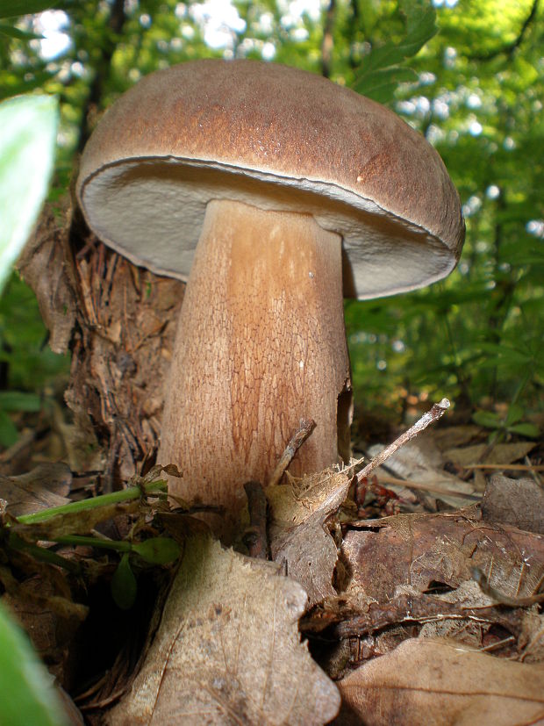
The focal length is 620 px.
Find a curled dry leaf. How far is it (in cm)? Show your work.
Location: (307, 529)
Opposite edges: (307, 477), (309, 603)
Size in the image = sqrt((309 - 307)^2 + (603 - 477)^2) = 126 px
Physical size ≈ 2.8 cm
Depth = focal length * physical size / size in the image = 620 * 2.8 / 126 = 13.8 cm
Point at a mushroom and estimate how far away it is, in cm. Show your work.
Location: (262, 249)
Opposite edges: (231, 523), (266, 63)
Size in the image = sqrt((266 - 231)^2 + (523 - 63)^2) = 461 px
Physical size ≈ 13.3 cm
Depth = focal length * physical size / size in the image = 620 * 13.3 / 461 = 17.9 cm
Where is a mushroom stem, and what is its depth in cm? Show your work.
Location: (256, 355)
Opposite edges: (225, 529), (280, 213)
Size in the image = sqrt((280 - 225)^2 + (529 - 213)^2) = 321 px
Physical size ≈ 9.4 cm
Depth = focal length * physical size / size in the image = 620 * 9.4 / 321 = 18.2 cm
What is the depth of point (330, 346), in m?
0.19
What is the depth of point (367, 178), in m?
0.15
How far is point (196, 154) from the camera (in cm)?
15.0
